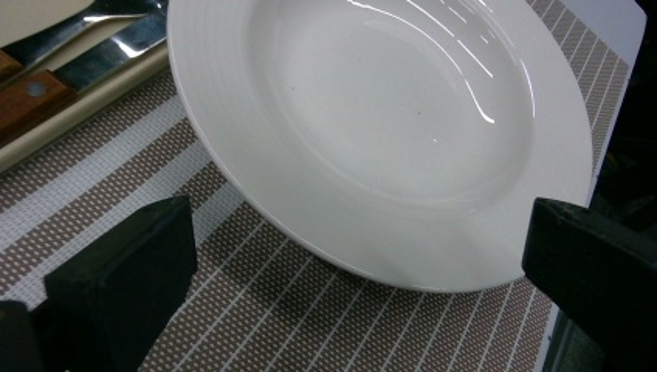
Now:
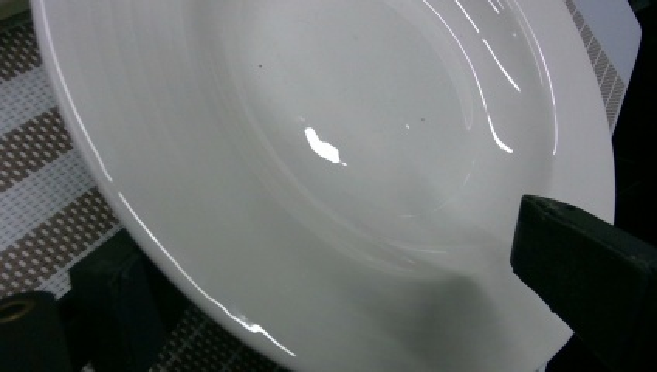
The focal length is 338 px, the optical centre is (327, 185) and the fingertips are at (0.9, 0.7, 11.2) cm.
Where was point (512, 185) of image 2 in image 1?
[495, 148]
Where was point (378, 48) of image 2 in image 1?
[379, 65]
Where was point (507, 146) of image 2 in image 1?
[489, 117]
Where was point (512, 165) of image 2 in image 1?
[494, 132]
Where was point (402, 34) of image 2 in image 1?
[396, 51]
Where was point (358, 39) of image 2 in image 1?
[362, 61]
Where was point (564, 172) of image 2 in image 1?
[543, 135]
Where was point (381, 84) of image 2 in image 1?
[384, 90]
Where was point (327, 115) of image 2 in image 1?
[345, 117]
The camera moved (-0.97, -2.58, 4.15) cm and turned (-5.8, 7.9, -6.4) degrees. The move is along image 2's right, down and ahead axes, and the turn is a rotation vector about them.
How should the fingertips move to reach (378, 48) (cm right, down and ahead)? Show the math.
In image 1: (379, 65)
Lens distortion: small
With the camera's turn undone = (379, 65) rotated by (5.8, -7.9, 6.4) degrees = (349, 31)
Disparity in x = 349 - 378 = -29 px
Pixels from centre = 349 - 327 = 22 px
Depth = (focal length * move right - pixels from centre * move ahead) / disparity = (338 * (-0.97) - 22 * 4.15) / (-29) = (-327.86 - 91.3) / (-29) = -419.16 / (-29) = 14.5 cm
Right of the camera = (x - centre x) * depth / focal length = (378 - 327) * 14.5 / 338 = 2.2 cm
Down from the camera = (y - centre y) * depth / focal length = (48 - 185) * 14.5 / 338 = -5.9 cm
Offset = (right, down, depth) - fingertips = (2.2, -5.9, 14.5) - (0.9, 0.7, 11.2) = (1.3, -6.6, 3.3) cm
Would closing now pinch that exact spot? no
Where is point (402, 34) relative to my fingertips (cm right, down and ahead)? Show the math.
In image 1: (396, 51)
Lens distortion: small
With the camera's turn undone = (396, 51) rotated by (5.8, -7.9, 6.4) degrees = (367, 19)
Disparity in x = 367 - 402 = -35 px
Pixels from centre = 367 - 327 = 40 px
Depth = (focal length * move right - pixels from centre * move ahead) / disparity = (338 * (-0.97) - 40 * 4.15) / (-35) = (-327.86 - 166) / (-35) = -493.86 / (-35) = 14.1 cm
Right of the camera = (x - centre x) * depth / focal length = (402 - 327) * 14.1 / 338 = 3.1 cm
Down from the camera = (y - centre y) * depth / focal length = (34 - 185) * 14.1 / 338 = -6.3 cm
Offset = (right, down, depth) - fingertips = (3.1, -6.3, 14.1) - (0.9, 0.7, 11.2) = (2.2, -7.0, 2.9) cm
Would closing now pinch that exact spot? no
